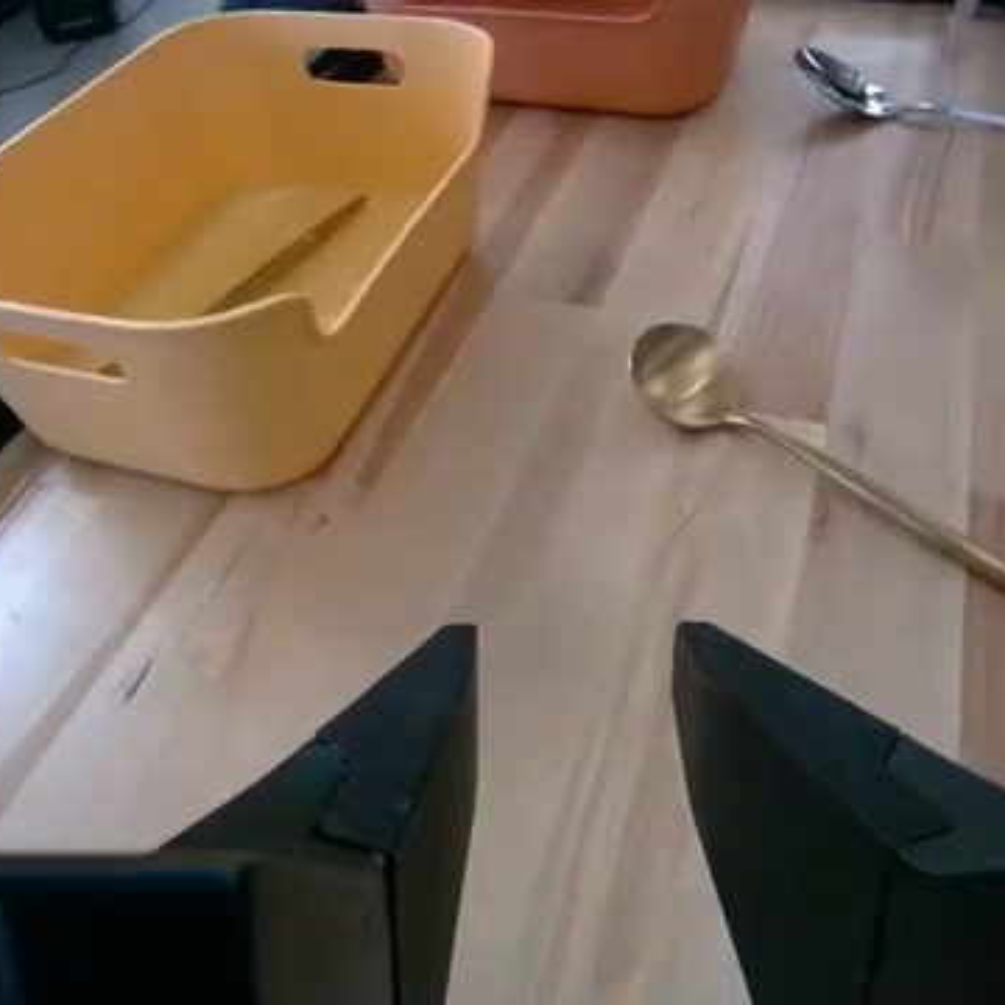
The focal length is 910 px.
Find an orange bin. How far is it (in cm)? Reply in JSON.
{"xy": [68, 261], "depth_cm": 33.9}
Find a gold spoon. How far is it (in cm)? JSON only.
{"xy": [690, 389], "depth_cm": 30.0}
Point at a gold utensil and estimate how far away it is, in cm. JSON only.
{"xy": [330, 227], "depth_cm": 39.3}
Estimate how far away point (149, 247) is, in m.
0.38
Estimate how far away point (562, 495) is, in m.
0.29
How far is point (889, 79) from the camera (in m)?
0.46
